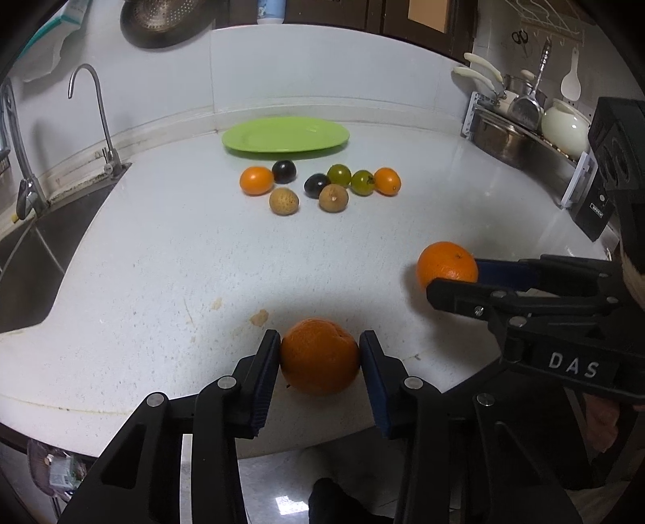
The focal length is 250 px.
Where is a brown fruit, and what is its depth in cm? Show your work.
Pixel: (334, 197)
Endpoints: (329, 212), (338, 184)
Apparent size = √((338 - 329)² + (212 - 184)²) = 29 px
True size ≈ 2.8 cm
Distance from the camera = focal length · true size / apparent size = 250 · 2.8 / 29 = 24.1 cm
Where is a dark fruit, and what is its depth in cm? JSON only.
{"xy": [317, 182], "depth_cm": 23.8}
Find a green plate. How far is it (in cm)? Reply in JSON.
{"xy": [276, 133], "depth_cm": 39.7}
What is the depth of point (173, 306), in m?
0.154
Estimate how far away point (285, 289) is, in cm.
17.2
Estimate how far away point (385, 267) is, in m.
0.191
